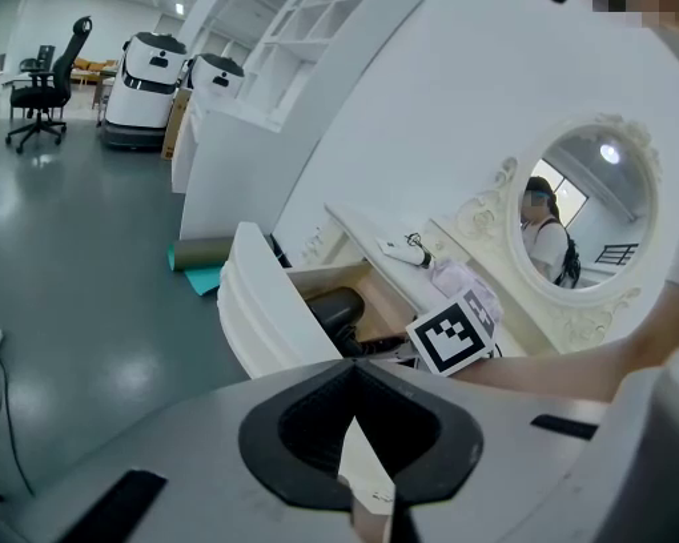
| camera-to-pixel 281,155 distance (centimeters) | 95 |
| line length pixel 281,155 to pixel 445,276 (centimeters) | 100 |
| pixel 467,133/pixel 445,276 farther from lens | pixel 467,133 |
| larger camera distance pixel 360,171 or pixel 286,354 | pixel 360,171 |
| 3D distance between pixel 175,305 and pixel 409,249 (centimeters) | 97 |
